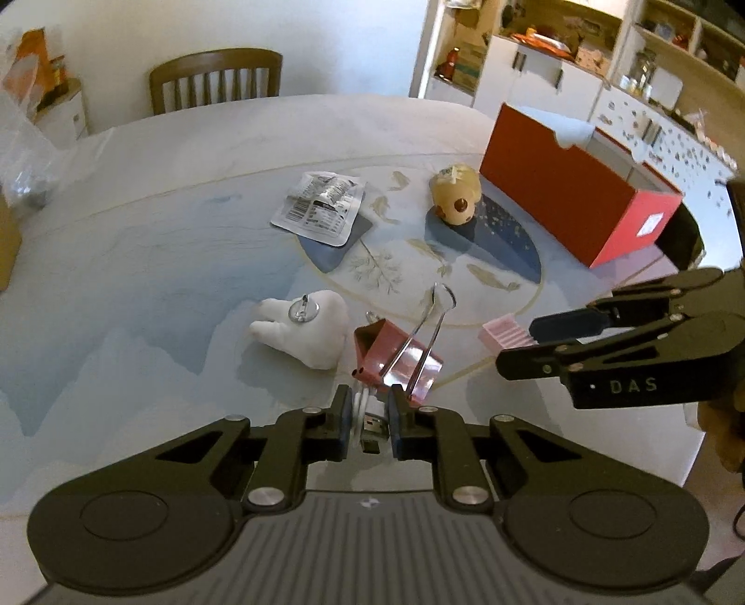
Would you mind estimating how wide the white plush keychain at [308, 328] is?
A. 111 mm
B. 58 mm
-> B. 58 mm
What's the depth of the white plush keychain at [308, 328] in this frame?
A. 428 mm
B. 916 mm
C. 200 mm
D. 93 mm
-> C. 200 mm
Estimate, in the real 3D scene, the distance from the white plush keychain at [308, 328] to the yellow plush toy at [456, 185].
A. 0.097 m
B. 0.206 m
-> B. 0.206 m
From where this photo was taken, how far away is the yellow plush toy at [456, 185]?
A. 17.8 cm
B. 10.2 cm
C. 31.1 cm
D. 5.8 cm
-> C. 31.1 cm
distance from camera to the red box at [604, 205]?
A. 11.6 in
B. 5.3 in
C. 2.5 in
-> A. 11.6 in
